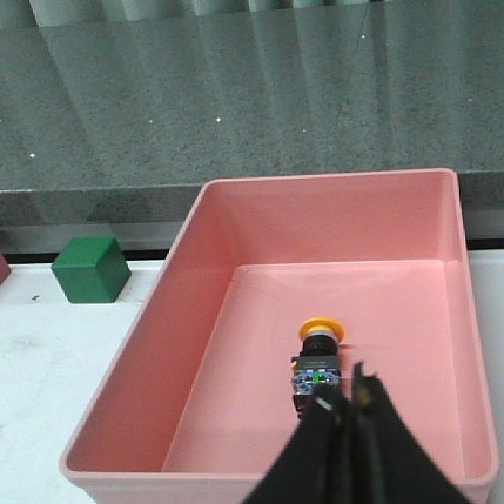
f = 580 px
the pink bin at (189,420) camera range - 457 mm
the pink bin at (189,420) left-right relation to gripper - left
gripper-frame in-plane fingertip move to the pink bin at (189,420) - left by 122 mm and down by 201 mm
